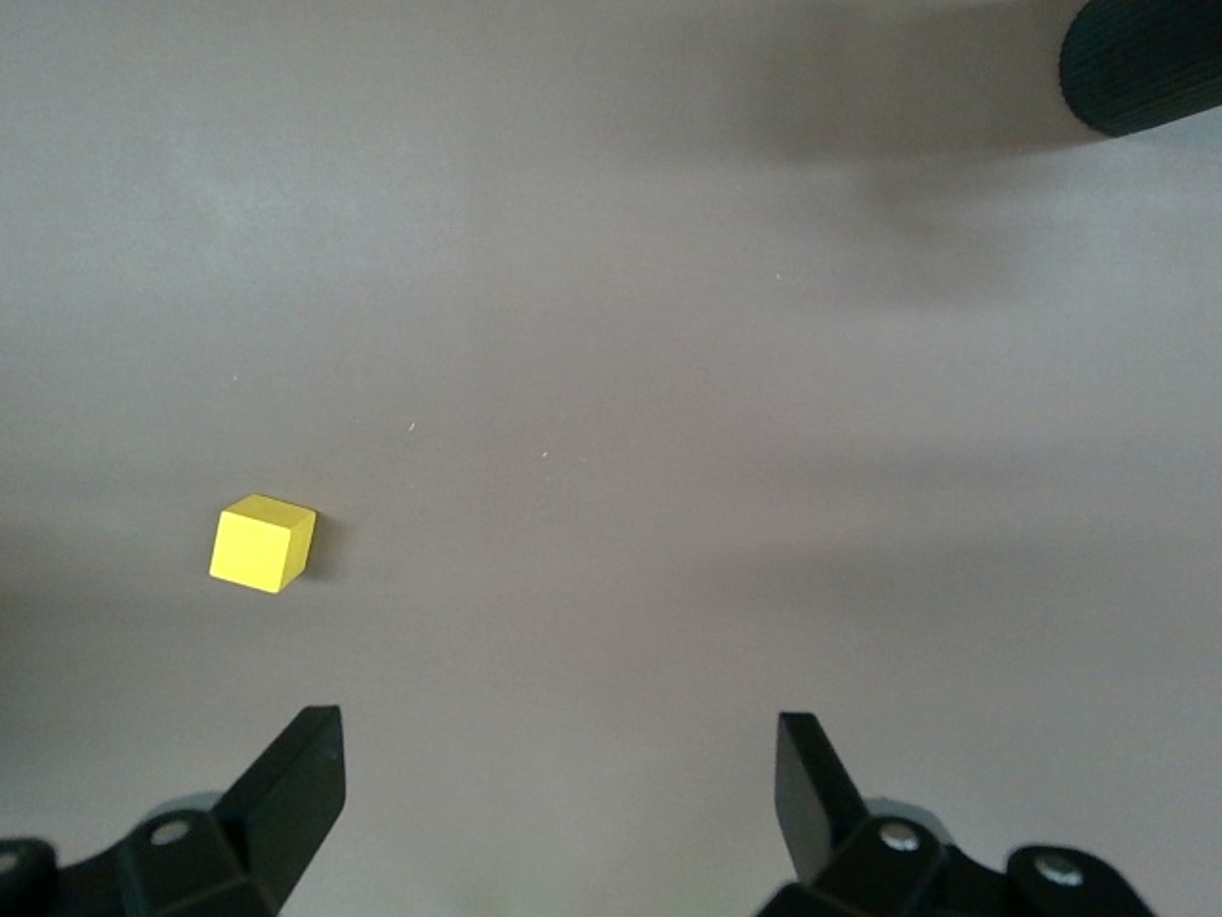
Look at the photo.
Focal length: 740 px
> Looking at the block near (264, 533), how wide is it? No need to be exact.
approx. 0.06 m
